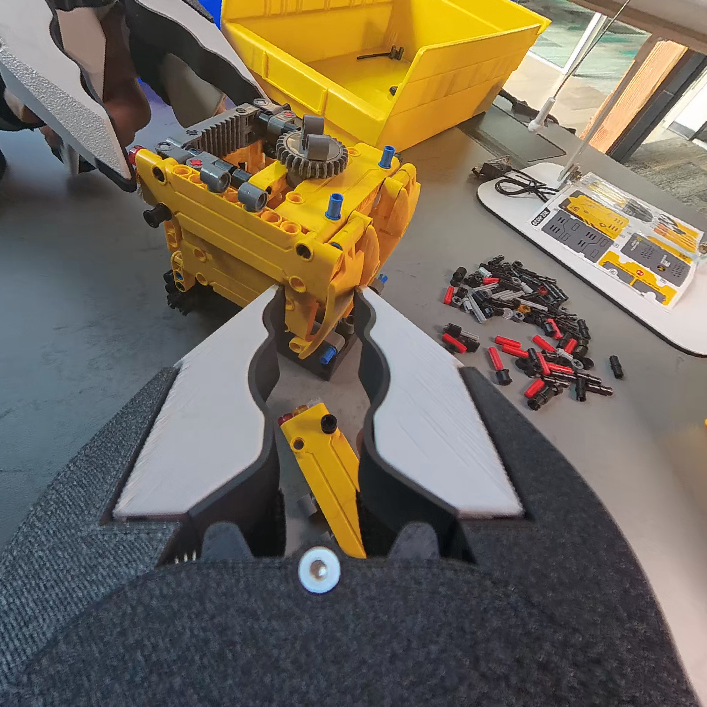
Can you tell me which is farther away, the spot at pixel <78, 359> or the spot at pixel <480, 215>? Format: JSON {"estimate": "spot at pixel <480, 215>"}
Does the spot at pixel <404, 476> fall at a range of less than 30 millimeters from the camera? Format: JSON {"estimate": false}
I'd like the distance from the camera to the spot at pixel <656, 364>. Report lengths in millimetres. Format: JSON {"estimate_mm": 281}
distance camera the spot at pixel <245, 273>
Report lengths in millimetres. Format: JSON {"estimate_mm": 156}
